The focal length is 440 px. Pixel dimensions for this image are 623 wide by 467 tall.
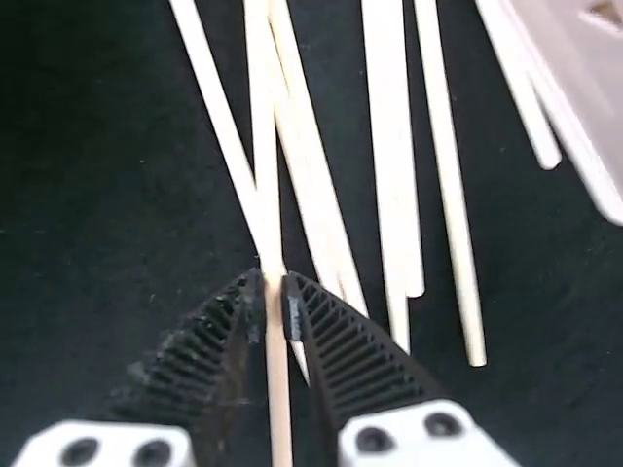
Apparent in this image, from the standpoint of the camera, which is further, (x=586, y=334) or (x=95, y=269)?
(x=586, y=334)

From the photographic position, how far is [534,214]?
0.498 ft

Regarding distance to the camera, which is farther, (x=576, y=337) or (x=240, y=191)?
(x=576, y=337)

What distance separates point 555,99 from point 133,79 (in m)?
0.129

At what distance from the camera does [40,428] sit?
13.4 centimetres

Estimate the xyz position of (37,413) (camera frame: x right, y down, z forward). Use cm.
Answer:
(-8.1, 5.6, 13.3)

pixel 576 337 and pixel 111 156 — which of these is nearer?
pixel 111 156

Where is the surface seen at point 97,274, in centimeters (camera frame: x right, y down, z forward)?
(-6.0, 1.4, 12.9)

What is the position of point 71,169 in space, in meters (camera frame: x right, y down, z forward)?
(-0.065, -0.016, 0.123)

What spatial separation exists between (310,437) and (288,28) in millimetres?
130

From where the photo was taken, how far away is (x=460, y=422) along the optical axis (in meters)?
0.076

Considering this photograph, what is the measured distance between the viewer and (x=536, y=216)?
0.152 metres

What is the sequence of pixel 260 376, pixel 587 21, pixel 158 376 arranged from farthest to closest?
pixel 260 376, pixel 587 21, pixel 158 376

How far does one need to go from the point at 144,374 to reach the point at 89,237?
0.054 metres

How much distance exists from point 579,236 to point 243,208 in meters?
0.119

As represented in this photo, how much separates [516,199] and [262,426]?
0.373ft

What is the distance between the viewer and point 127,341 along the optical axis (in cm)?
13.4

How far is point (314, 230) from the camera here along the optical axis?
138 mm

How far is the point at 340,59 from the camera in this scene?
12.9cm

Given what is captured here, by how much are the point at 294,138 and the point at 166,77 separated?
39 millimetres

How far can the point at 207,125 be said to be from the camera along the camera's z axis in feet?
0.415

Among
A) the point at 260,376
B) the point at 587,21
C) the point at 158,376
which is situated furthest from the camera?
the point at 260,376

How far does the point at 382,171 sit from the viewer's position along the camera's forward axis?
138 millimetres
